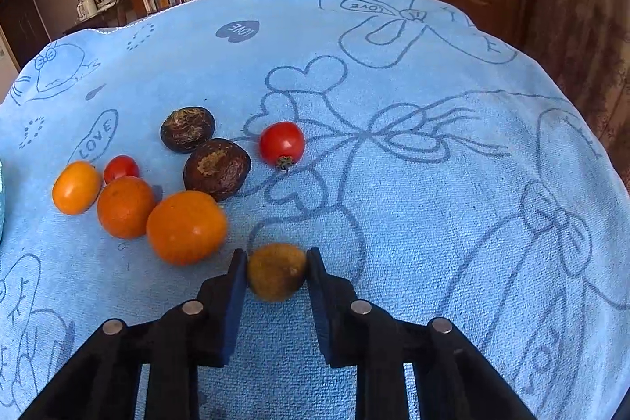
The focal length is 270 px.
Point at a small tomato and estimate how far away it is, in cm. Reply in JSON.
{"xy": [121, 169], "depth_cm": 16.6}
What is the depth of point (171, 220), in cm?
12.2
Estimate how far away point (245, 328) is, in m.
0.113
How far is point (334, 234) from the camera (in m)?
0.136
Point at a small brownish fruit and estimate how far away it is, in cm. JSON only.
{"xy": [277, 271], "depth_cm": 10.6}
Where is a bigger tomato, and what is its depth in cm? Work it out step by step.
Pixel: (281, 144)
Edges: (262, 159), (301, 130)
Size in pixels = √((301 - 262)² + (159 - 130)²) = 49 px
Physical size ≈ 2.9 cm
Depth = focal length × physical size / size in pixels = 270 × 2.9 / 49 = 16.0 cm
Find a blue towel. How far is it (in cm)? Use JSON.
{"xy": [432, 205], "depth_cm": 13.5}
